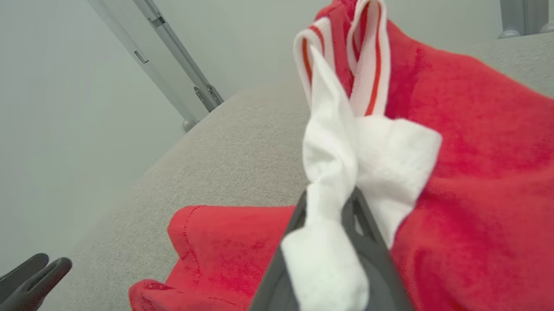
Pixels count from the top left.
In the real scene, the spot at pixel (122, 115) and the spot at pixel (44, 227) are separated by 31 centimeters, point to point.
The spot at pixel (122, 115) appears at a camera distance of 87 centimeters.
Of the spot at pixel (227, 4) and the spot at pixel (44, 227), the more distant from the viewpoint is the spot at pixel (227, 4).
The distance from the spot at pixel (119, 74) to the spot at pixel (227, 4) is 33 centimeters.
